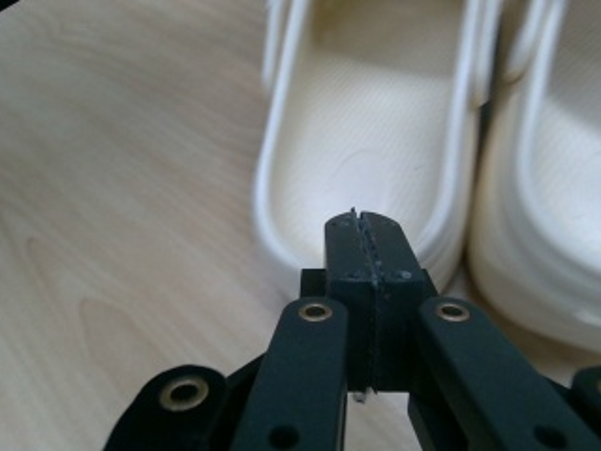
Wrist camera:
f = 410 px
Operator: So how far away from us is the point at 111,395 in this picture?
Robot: 0.177m
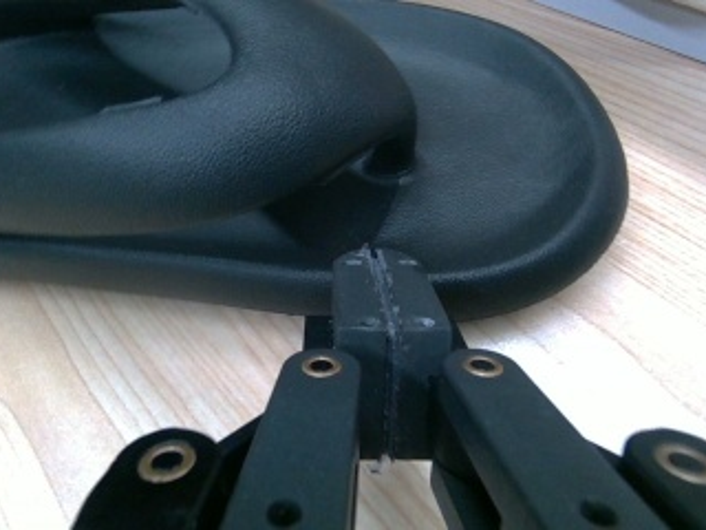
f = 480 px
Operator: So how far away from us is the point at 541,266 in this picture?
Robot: 0.096m
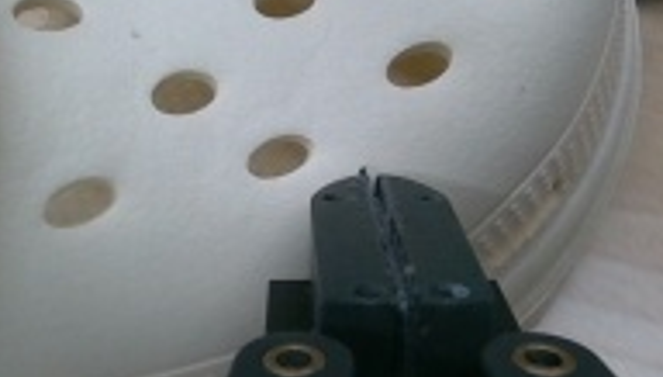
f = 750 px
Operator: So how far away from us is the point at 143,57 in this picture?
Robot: 0.109m
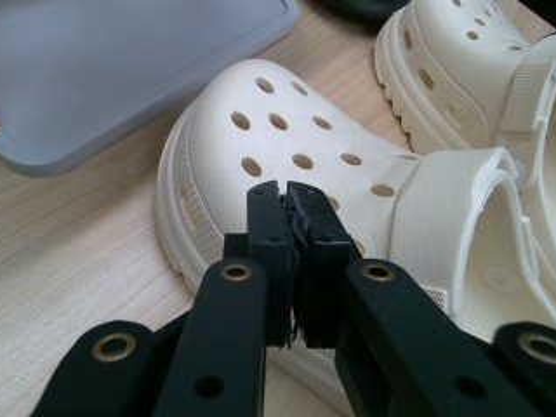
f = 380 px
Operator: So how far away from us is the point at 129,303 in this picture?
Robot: 0.173m
